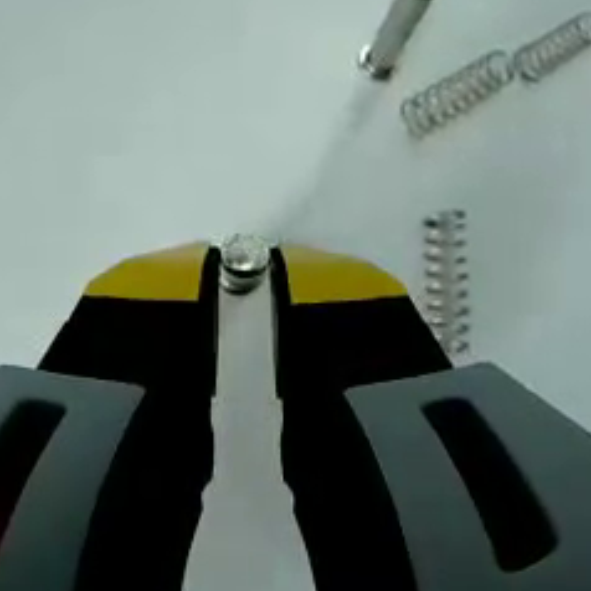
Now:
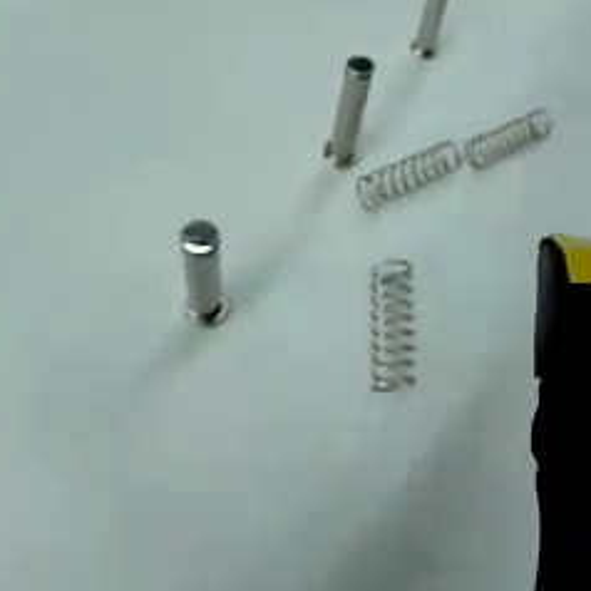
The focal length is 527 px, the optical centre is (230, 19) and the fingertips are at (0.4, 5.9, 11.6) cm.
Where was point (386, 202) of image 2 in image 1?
[434, 127]
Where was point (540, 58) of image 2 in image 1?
out of view
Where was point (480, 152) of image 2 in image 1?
[530, 63]
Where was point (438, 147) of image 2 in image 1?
[487, 58]
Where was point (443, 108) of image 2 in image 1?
out of view
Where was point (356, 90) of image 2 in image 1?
[411, 8]
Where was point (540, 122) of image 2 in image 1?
[588, 27]
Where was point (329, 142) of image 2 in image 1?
[368, 54]
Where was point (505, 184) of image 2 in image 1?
[556, 102]
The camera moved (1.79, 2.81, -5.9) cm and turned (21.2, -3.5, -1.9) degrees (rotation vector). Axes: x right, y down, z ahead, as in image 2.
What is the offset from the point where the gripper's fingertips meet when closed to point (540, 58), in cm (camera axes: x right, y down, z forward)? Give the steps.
Same point in image 1: out of view, so can't triangulate
Depth ~ 29.5 cm
Right of the camera ~ 19.8 cm
Down from the camera ~ 2.5 cm
From the fingertips = (right, down, depth) - fingertips = (19.8, 2.5, 29.5) - (0.4, 5.9, 11.6) = (19.4, -3.4, 17.9) cm
Between the fingers? no
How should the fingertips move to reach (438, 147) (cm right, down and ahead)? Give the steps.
Same point in image 1: (487, 58)
Lens distortion: significant, but it mostly cancels in the depth
Corrected for the turn = (487, 58) rotated by (-21.2, 3.5, 1.9) degrees = (555, 286)
Shift in y = 286 - 147 = 139 px
Pixels from centre = 286 - 19 = 267 px
Depth = (focal length * move down - pixels from centre * move ahead) / shift = (527 * 2.81 - 267 * (-5.9)) / 139 = (1480.87 - (-1575.3)) / 139 = 3056.17 / 139 = 22.0 cm
Right of the camera ~ 9.4 cm
Down from the camera ~ 5.8 cm
From the fingertips = (right, down, depth) - fingertips = (9.4, 5.8, 22.0) - (0.4, 5.9, 11.6) = (9.0, -0.1, 10.4) cm
Between the fingers? no
